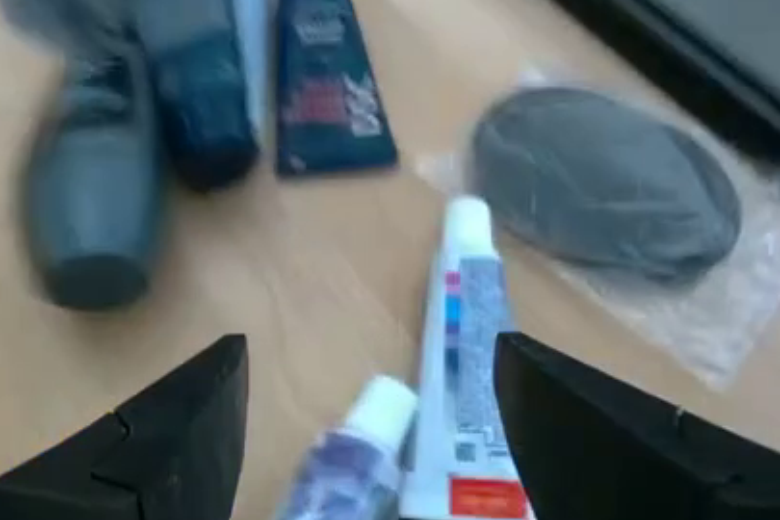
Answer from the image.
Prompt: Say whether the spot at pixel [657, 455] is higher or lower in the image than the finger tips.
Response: Lower.

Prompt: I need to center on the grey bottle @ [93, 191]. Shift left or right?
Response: Left.

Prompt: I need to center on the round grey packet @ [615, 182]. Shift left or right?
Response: Right.

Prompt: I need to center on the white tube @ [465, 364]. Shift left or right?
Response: Right.

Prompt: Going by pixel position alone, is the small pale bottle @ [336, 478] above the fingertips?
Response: No.

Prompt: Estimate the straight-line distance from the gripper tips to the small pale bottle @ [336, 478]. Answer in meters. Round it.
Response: 0.07 m.

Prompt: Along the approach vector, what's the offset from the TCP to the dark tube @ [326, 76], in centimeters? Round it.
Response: 15 cm.

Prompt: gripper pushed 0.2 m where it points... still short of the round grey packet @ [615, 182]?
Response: No.

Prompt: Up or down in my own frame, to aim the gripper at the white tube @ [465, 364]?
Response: Down.

